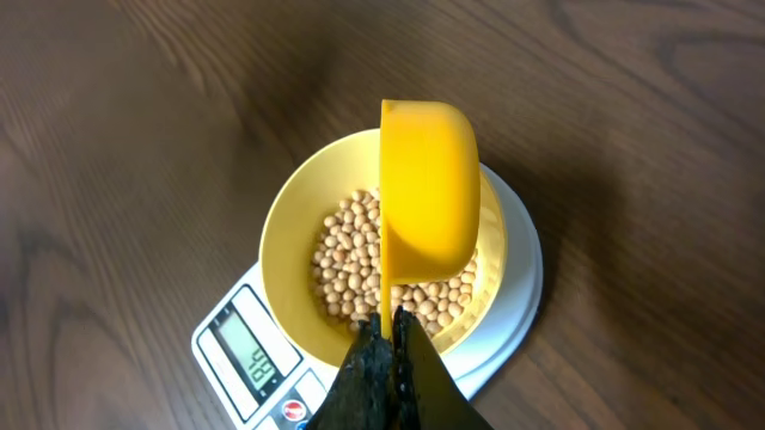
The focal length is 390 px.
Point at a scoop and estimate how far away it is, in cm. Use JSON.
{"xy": [427, 200], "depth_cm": 9.8}
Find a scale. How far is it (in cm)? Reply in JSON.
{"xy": [258, 357], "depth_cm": 24.4}
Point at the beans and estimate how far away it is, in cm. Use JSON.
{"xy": [347, 263], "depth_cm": 21.6}
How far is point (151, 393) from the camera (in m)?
0.28
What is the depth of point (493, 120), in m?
0.28
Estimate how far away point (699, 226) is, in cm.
22.4
